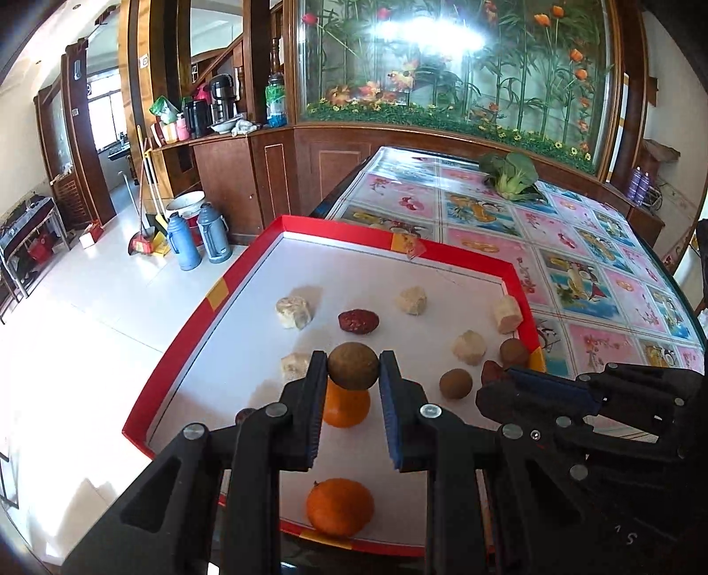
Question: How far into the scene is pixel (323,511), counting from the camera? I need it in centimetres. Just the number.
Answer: 9.1

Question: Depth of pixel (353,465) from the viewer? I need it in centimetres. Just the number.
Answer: 13.0

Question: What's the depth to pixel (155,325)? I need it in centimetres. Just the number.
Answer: 112.4

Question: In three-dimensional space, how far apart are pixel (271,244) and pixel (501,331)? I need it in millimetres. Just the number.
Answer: 234

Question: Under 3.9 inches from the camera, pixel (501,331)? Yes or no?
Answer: no

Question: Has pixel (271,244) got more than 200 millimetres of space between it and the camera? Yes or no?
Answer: yes

